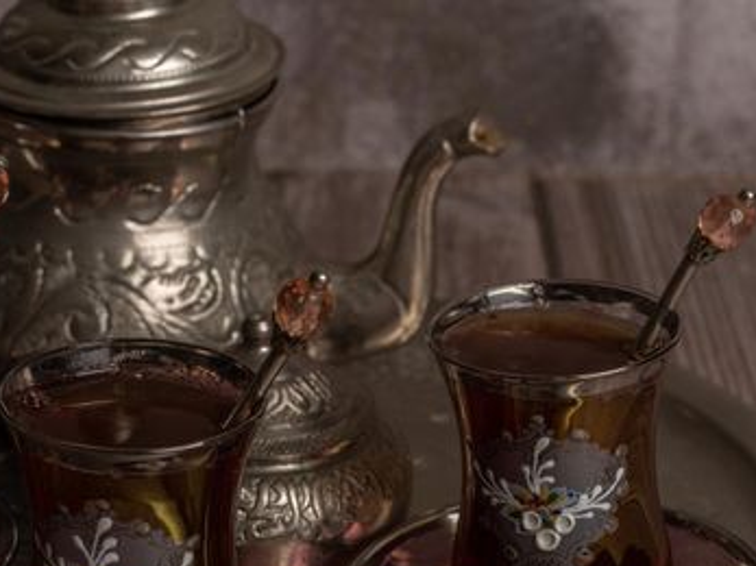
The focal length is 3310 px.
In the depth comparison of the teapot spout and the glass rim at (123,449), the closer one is the glass rim.
